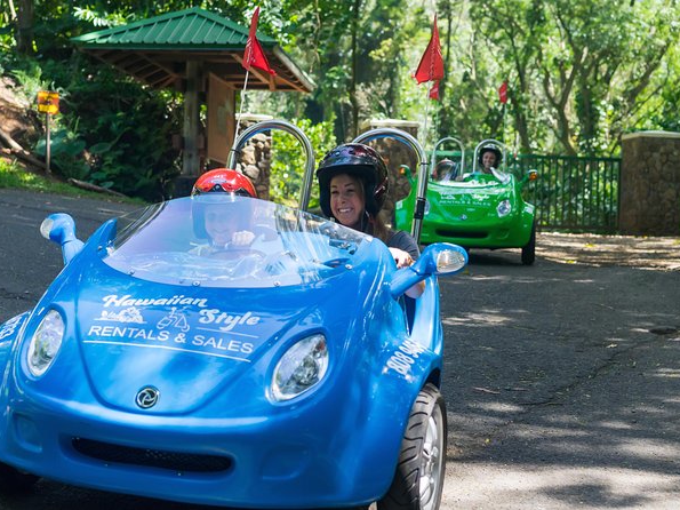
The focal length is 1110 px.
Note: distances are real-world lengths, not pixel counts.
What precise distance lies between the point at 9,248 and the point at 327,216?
5813 mm

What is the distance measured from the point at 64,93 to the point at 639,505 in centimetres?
1723

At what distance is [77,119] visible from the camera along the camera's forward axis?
19.7 metres

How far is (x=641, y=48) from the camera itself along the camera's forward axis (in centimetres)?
3342

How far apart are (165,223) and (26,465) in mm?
1135

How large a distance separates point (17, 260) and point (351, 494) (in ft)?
23.3

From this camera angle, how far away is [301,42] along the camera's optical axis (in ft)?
79.9

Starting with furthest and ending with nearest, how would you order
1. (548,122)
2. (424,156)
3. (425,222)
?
(548,122)
(425,222)
(424,156)

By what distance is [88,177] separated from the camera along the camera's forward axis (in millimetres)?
18959

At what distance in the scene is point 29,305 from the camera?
25.8 ft

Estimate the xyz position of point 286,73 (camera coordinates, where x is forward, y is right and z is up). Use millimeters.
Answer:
(18481, -896, 3023)

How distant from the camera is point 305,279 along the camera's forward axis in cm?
380

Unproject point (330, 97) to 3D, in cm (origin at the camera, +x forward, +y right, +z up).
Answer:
(4082, -34, 580)

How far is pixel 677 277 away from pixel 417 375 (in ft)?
28.2

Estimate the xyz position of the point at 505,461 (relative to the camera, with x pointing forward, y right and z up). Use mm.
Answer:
(4793, 719, -895)

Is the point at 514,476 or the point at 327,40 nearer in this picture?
the point at 514,476

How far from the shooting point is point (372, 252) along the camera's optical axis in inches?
163

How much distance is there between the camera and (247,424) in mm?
3216

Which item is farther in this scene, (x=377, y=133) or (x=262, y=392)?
(x=377, y=133)

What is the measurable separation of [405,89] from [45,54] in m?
28.5

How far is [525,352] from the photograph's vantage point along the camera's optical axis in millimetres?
7349

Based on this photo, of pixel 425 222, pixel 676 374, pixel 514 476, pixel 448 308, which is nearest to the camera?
pixel 514 476

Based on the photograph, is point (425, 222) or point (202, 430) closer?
point (202, 430)
